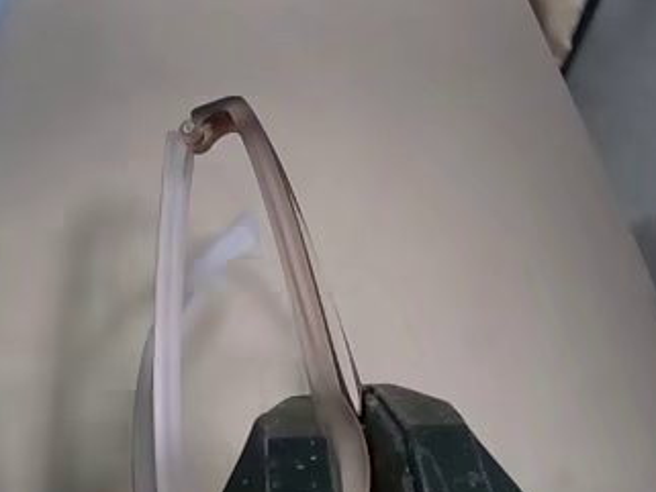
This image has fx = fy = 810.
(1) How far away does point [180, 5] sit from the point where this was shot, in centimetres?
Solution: Approximately 19.6 centimetres
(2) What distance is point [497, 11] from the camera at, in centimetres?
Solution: Approximately 20.6 centimetres
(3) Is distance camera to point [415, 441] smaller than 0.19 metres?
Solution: Yes
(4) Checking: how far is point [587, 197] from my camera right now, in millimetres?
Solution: Approximately 175 millimetres
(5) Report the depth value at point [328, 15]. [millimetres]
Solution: Approximately 198 millimetres
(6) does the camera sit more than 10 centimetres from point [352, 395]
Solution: Yes
